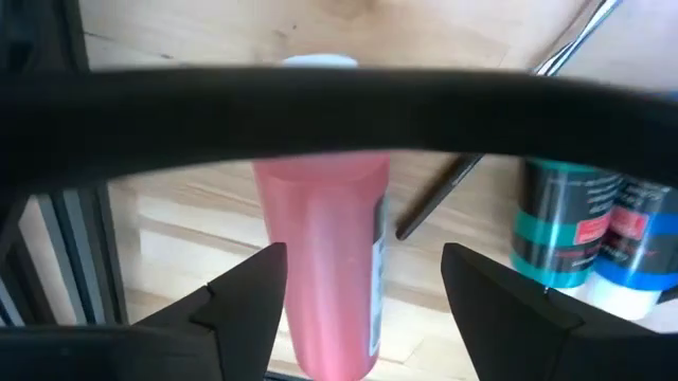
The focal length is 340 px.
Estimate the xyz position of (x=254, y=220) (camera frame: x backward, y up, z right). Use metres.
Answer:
(-0.180, -0.014, -0.045)

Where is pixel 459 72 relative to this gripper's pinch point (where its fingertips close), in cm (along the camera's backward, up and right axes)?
(-1.0, 6.2, 3.1)

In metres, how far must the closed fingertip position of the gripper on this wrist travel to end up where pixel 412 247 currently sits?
0.079

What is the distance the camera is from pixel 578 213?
0.121 meters

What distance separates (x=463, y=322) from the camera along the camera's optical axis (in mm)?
94

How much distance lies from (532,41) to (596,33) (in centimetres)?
2.1

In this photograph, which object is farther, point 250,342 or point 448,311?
point 448,311

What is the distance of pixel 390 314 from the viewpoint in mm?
220

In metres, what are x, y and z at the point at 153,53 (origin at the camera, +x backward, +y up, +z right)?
(-0.130, 0.054, -0.072)

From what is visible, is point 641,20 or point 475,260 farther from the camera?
point 641,20

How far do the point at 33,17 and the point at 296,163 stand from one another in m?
0.094

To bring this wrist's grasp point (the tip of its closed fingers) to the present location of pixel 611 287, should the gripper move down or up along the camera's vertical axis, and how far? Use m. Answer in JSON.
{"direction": "down", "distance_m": 0.022}

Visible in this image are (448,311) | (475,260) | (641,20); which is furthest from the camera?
(448,311)

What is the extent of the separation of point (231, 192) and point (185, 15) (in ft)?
0.259

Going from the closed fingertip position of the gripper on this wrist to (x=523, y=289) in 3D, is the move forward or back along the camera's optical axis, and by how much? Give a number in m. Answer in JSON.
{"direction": "back", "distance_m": 0.035}

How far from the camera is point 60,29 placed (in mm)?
116

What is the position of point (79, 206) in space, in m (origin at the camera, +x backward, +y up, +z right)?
(-0.156, -0.006, -0.120)

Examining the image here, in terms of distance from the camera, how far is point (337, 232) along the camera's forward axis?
0.383 ft

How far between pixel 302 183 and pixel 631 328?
82mm

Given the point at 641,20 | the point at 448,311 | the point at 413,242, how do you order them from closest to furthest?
the point at 641,20
the point at 413,242
the point at 448,311

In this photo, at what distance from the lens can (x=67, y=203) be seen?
0.156 m

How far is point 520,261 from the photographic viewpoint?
0.491 ft

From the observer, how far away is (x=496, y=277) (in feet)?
0.265

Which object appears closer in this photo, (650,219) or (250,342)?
(250,342)

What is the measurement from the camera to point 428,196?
0.160 metres

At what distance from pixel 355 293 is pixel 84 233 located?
0.449 feet

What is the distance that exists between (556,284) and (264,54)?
5.97 inches
